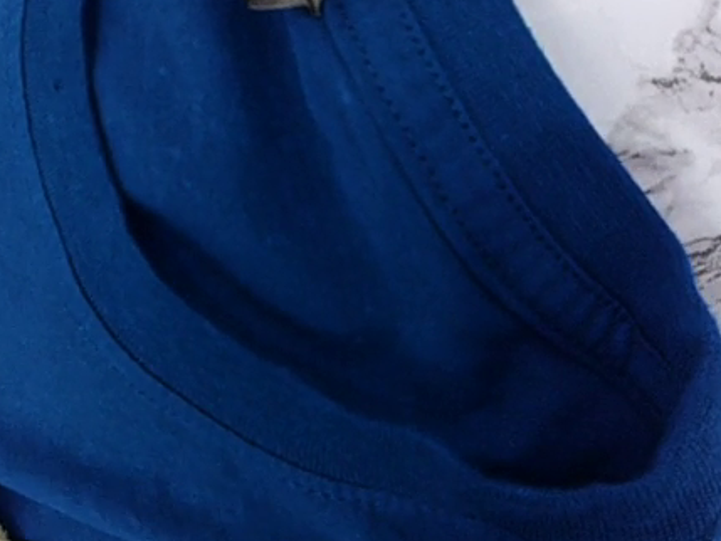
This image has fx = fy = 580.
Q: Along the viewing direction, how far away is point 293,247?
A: approximately 87 millimeters
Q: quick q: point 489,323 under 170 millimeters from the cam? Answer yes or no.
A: yes
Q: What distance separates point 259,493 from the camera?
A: approximately 90 millimeters
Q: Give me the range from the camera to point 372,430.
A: approximately 86 millimeters
